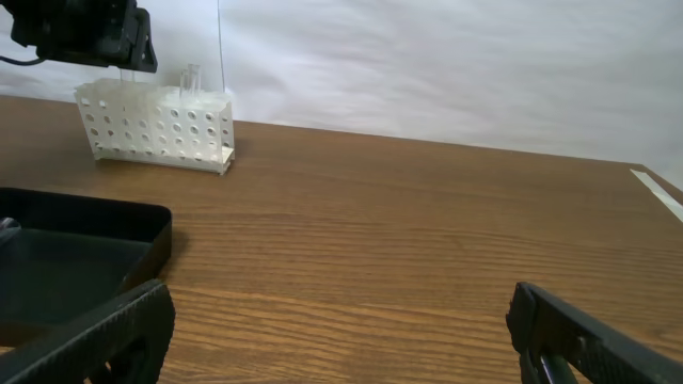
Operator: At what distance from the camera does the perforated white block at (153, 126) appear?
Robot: 44.6 cm or so.
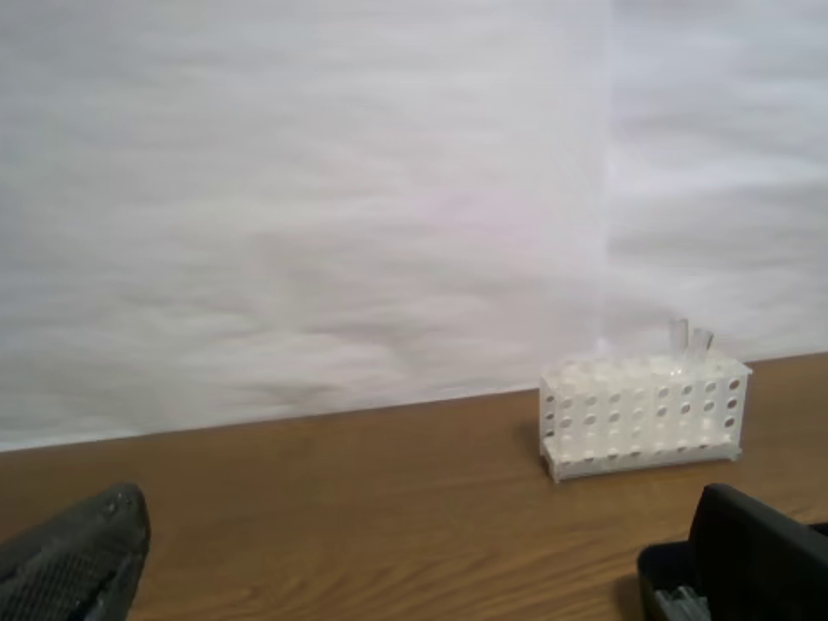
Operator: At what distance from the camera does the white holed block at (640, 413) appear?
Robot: 50.7 cm or so.
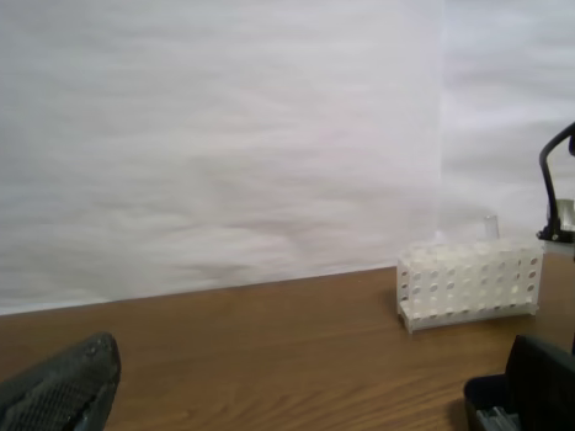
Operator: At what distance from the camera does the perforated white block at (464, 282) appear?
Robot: 50.8 cm or so.
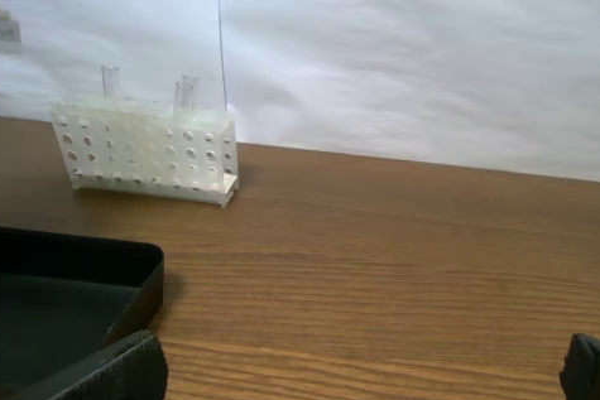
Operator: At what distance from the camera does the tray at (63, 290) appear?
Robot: 33.7 cm or so.
